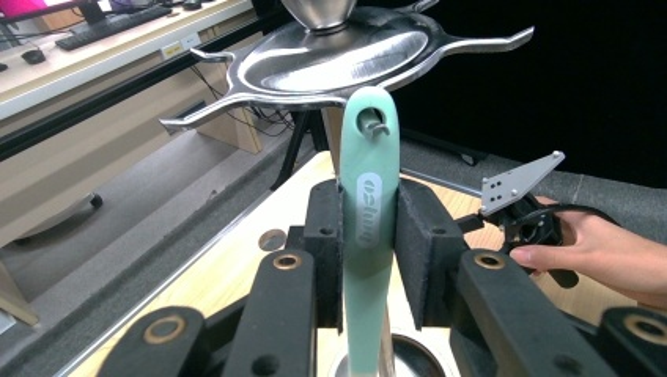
What is the true 3D distance from the spatula handle at <370, 195> to the surface at <87, 65> in centimeters?
=> ~141.1 centimeters
I'm wondering how far the surface at <619, 330> is from the surface at <477, 275>. Measure in centimeters.
=> ~2.2 centimeters
Camera-to-spatula handle at <370, 195> range in centimeters?
=> ~9.7 centimeters
Ranking the surface at <630, 165> and the surface at <619, 330> by distance from the camera, which comes out farther?
=> The surface at <630, 165>
